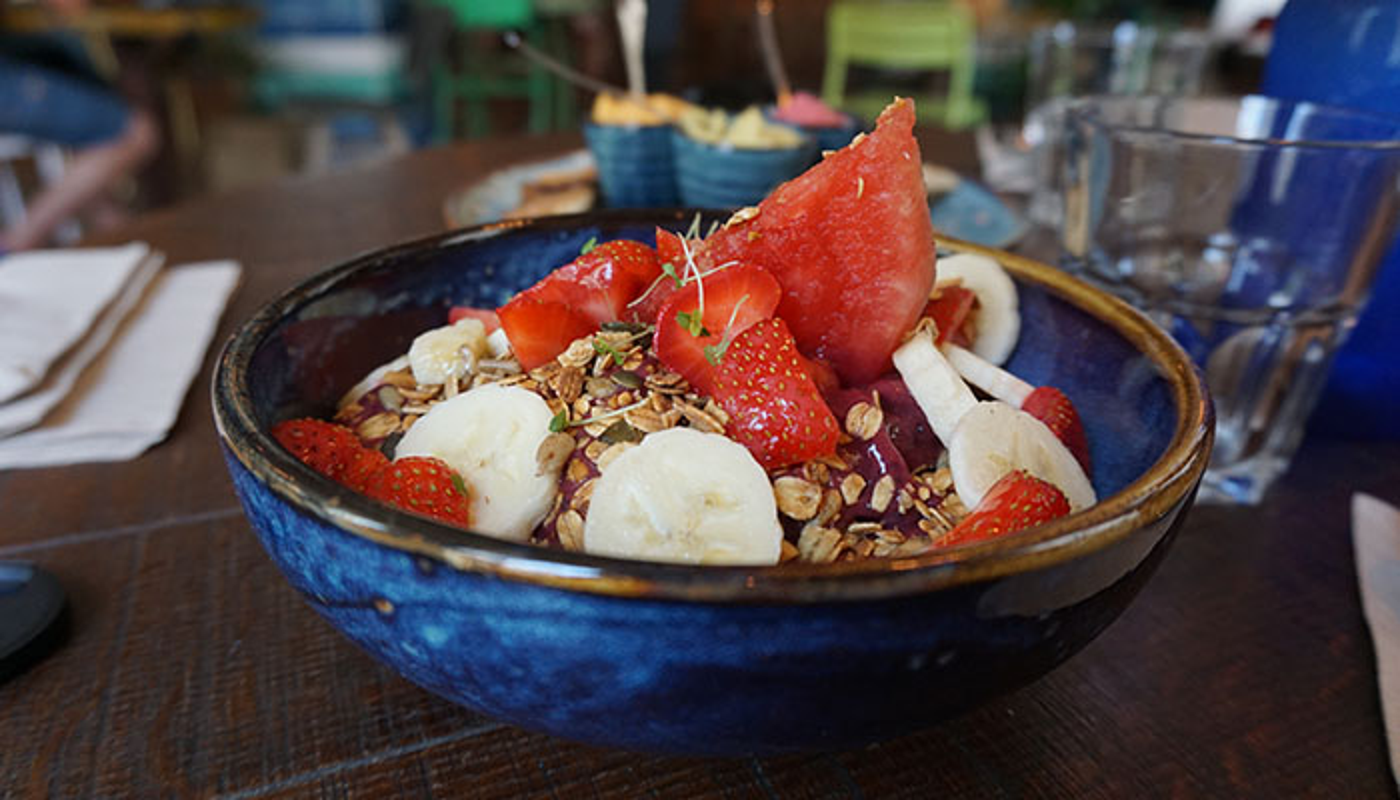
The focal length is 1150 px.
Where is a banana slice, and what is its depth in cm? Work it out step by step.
Position in the image: (685, 503)
Endpoints: (591, 501), (777, 507)
Size in the image = √((777 − 591)² + (507 − 501)²) = 186 px
Actual size ≈ 3.1 cm
Distance from the camera = focal length × actual size / size in the image = 1150 × 3.1 / 186 = 19.2 cm
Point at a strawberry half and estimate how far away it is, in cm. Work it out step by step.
Position in the image: (577, 301)
Endpoints: (511, 343), (653, 251)
Size in the image = √((653 − 511)² + (343 − 251)²) = 169 px
Actual size ≈ 3.4 cm
Distance from the camera = focal length × actual size / size in the image = 1150 × 3.4 / 169 = 23.1 cm
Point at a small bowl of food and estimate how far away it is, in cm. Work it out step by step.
Position in the image: (711, 467)
Endpoints: (231, 459), (1207, 459)
Size in the image = 1207 − 231 = 976 px
Actual size ≈ 17.3 cm
Distance from the camera = focal length × actual size / size in the image = 1150 × 17.3 / 976 = 20.4 cm
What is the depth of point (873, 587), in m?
0.149
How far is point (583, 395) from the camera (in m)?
0.216
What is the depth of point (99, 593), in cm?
23.7
